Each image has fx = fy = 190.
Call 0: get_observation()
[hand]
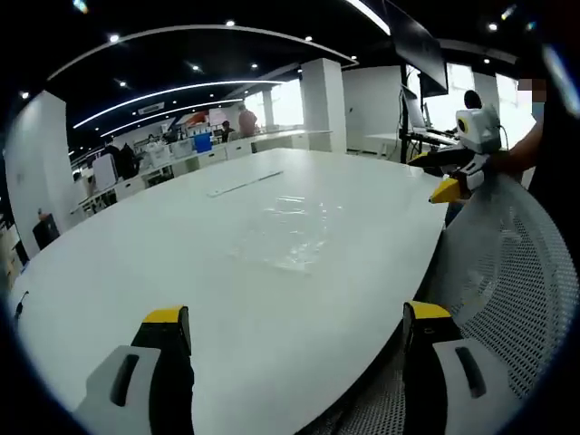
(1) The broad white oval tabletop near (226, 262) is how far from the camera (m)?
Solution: 0.29
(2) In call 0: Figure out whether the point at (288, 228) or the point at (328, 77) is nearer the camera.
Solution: point at (288, 228)
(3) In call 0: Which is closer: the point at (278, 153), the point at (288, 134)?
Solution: point at (278, 153)
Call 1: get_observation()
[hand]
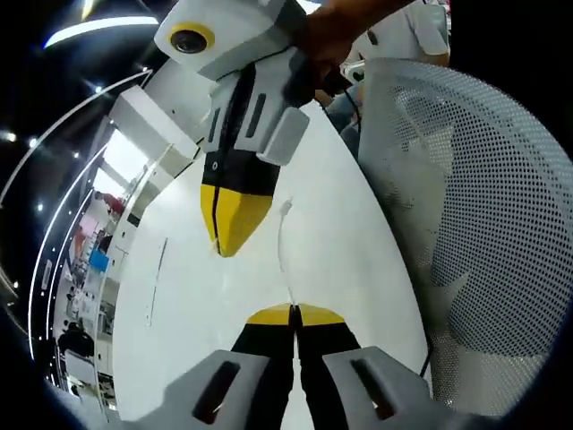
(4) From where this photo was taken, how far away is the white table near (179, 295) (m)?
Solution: 0.34
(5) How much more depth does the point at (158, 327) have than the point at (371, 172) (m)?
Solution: 0.05
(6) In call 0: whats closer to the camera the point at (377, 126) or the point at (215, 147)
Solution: point at (215, 147)
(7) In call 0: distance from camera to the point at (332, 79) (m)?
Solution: 3.54
